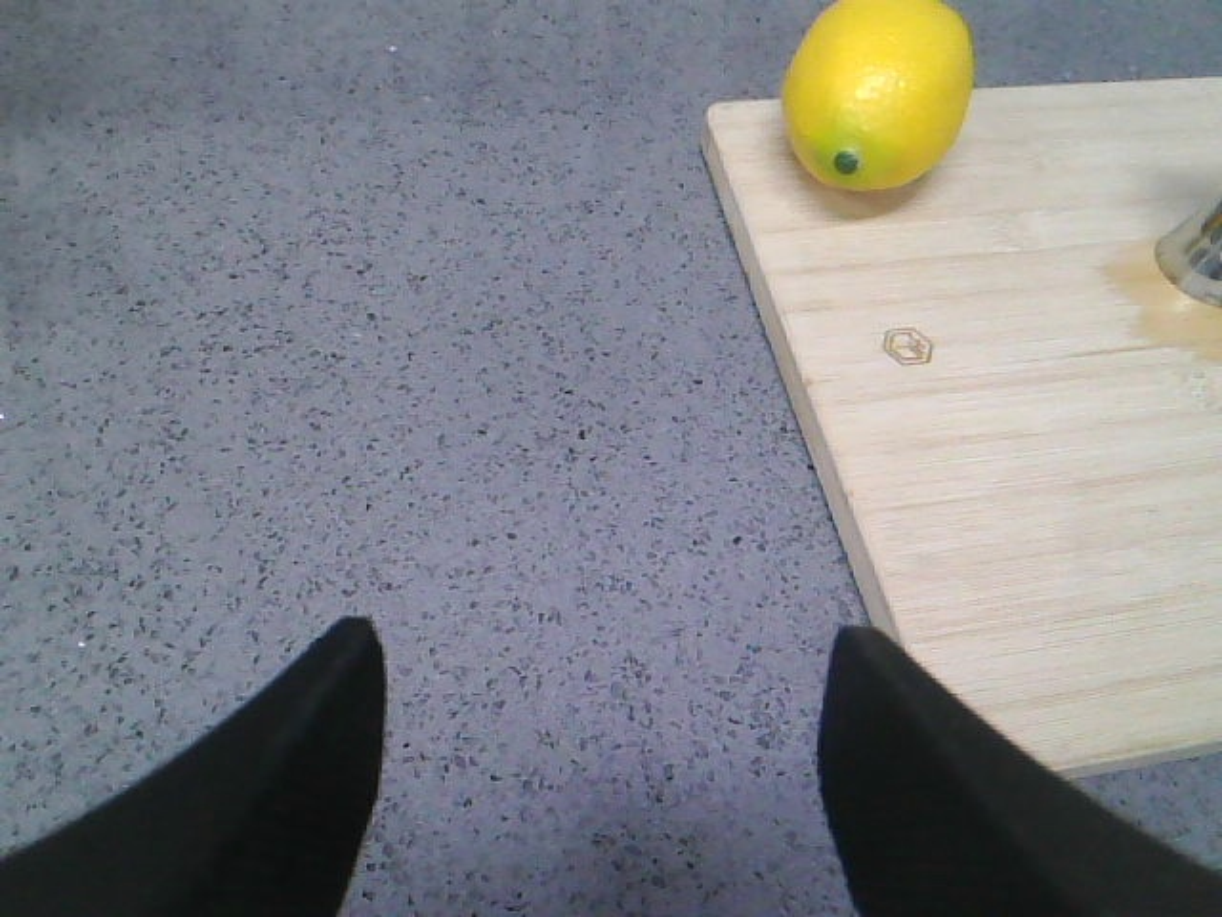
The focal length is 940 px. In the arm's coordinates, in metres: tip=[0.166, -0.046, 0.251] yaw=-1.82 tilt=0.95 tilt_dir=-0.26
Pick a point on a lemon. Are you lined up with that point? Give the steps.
Lemon: at (875, 94)
Going straight down, the gripper lands at: (574, 880)
Error right in the image ≈ 0.092 m
Error up in the image ≈ 0.235 m
Image right, in the arm's axes = (cos(yaw), sin(yaw)) = (cos(-1.82), sin(-1.82)) = (-0.247, -0.969)
Image up, in the arm's axes = (-sin(yaw), cos(yaw)) = (0.969, -0.247)
Move = error right × image right + error up × image up = 0.092 × (-0.247, -0.969) + 0.235 × (0.969, -0.247) = (0.205, -0.147) m
Goal = tip + move = (0.166, -0.046) + (0.205, -0.147) = (0.371, -0.193) m
Distance to move = √(0.205² + (-0.147)²) = 0.252 m
Lined up (within 0.02 m)? 0.252 ≥ 0.02, so no
